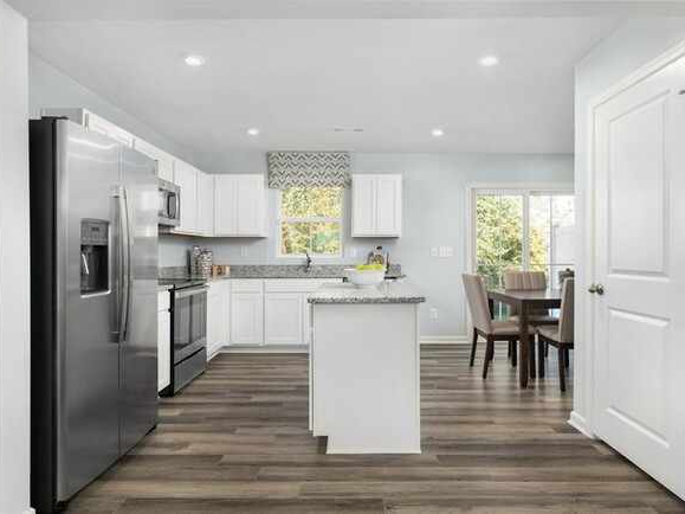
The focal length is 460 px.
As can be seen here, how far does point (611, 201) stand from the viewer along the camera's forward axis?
261cm

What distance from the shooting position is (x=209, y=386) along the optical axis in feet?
13.1

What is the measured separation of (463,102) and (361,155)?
2.15m

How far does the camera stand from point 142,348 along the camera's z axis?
2785 mm

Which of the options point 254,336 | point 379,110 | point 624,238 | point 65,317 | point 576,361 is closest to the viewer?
point 65,317

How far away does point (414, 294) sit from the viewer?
2.68m

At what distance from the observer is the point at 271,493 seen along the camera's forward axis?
220cm

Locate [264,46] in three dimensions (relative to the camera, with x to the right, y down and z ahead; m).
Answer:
(-0.49, -1.32, 2.87)

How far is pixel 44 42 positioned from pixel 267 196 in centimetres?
323

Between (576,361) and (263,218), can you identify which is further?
(263,218)

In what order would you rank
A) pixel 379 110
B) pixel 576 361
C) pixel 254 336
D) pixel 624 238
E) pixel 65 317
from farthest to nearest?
pixel 254 336, pixel 379 110, pixel 576 361, pixel 624 238, pixel 65 317

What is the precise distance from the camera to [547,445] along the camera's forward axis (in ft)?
8.84

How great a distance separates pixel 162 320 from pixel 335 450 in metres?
1.81

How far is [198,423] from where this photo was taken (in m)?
3.12

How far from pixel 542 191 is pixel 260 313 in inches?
155

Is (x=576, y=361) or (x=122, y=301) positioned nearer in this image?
(x=122, y=301)

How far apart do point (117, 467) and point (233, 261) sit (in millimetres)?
3632

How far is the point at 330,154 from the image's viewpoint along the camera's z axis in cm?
580

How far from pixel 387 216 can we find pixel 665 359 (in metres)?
3.76

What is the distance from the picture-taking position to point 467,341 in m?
5.82

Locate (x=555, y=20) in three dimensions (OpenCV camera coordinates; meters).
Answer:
(1.19, -1.32, 2.53)

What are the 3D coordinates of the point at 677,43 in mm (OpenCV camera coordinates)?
(1562, -996, 2103)

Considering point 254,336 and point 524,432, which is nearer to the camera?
point 524,432
